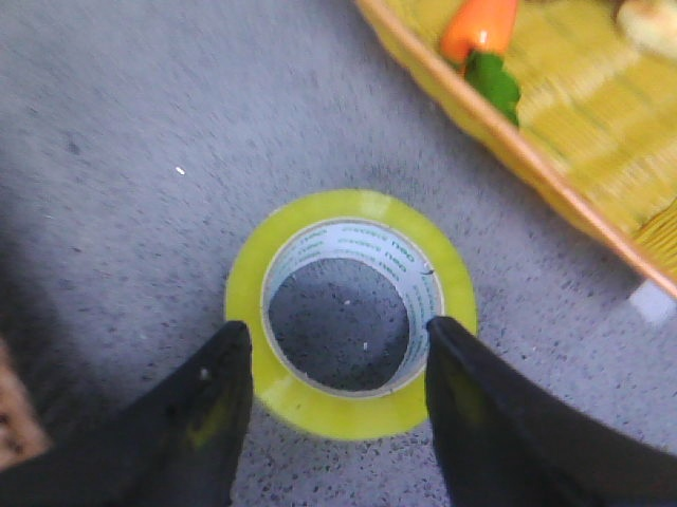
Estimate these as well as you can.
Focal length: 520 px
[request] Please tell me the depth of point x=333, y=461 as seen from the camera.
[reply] 242 mm
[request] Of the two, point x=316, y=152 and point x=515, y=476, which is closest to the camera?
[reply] point x=515, y=476
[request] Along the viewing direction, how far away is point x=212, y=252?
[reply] 269 mm
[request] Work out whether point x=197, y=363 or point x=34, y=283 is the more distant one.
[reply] point x=34, y=283
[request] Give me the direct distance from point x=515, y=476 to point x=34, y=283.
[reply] 245 mm
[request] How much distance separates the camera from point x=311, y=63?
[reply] 325 mm
